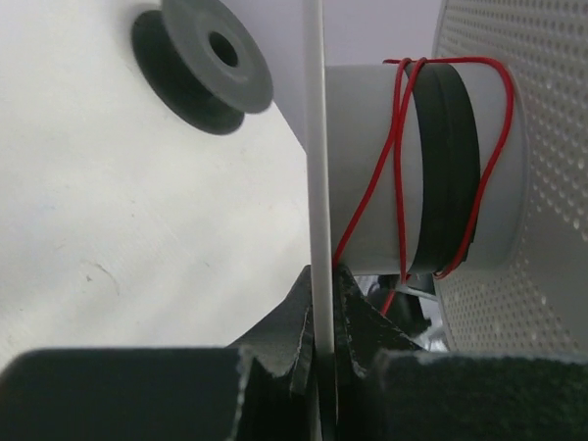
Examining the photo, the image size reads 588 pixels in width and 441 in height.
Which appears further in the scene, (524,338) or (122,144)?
(122,144)

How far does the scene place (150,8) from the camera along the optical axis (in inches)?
24.44

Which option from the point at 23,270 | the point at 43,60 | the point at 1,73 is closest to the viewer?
the point at 23,270

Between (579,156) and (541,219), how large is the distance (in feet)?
0.093

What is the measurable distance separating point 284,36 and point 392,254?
710mm

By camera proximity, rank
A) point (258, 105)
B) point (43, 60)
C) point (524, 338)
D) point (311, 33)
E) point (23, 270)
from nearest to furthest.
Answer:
point (311, 33) < point (524, 338) < point (23, 270) < point (43, 60) < point (258, 105)

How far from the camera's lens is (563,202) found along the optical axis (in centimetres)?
12.9

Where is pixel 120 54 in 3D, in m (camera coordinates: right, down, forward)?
(-0.210, -0.202, 0.537)

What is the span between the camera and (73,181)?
16.59 inches

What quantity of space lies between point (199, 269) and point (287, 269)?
0.544ft

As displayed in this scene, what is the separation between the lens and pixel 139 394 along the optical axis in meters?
0.032

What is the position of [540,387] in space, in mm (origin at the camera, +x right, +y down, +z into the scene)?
(18, 12, 30)

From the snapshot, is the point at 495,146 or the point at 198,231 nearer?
the point at 495,146

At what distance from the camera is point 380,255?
0.161 metres

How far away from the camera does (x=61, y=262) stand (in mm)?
383

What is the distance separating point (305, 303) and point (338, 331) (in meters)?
0.018

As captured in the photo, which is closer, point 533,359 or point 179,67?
point 533,359

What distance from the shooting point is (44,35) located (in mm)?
462

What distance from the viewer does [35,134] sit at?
41.0cm

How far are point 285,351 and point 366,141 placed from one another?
0.096m

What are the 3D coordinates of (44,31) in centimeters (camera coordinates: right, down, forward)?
(-25.7, -19.6, 46.4)

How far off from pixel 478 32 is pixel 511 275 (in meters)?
0.109

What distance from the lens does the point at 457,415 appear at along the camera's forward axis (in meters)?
0.029
